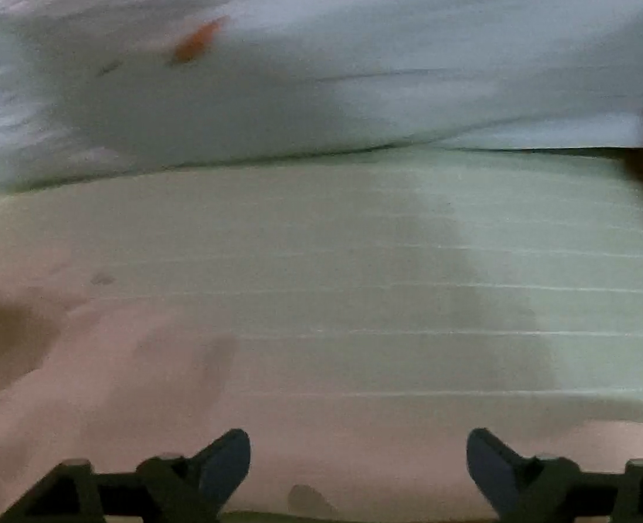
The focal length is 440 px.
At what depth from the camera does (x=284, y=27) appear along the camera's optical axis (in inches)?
14.97

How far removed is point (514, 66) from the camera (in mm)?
387

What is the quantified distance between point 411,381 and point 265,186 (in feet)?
0.88

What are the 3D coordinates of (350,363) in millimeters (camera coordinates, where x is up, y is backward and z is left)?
(-55, -232, -16)

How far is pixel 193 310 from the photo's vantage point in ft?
0.92

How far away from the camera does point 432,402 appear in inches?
8.08

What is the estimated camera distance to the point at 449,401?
205mm

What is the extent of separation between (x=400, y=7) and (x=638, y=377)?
36.2 centimetres

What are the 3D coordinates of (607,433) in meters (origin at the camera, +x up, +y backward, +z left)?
(-0.082, -0.172, -0.143)

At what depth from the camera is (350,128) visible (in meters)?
0.47

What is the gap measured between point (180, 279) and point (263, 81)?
0.767ft

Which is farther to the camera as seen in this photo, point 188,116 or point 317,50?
point 188,116

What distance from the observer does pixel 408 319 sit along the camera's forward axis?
0.841 feet

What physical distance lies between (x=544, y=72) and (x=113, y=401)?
0.48 meters

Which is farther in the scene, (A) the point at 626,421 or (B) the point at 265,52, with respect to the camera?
(B) the point at 265,52

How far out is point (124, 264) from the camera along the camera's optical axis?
1.109 feet

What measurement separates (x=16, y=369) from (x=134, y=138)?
342 mm

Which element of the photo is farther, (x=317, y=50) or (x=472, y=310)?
(x=317, y=50)

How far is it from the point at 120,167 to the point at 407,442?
51.3 cm

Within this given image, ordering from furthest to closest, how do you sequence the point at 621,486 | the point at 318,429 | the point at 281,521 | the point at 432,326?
1. the point at 432,326
2. the point at 318,429
3. the point at 281,521
4. the point at 621,486

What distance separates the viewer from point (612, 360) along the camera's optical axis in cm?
21.1

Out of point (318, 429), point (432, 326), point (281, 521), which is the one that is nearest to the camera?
point (281, 521)

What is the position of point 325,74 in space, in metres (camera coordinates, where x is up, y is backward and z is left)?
(0.190, -0.416, 0.000)
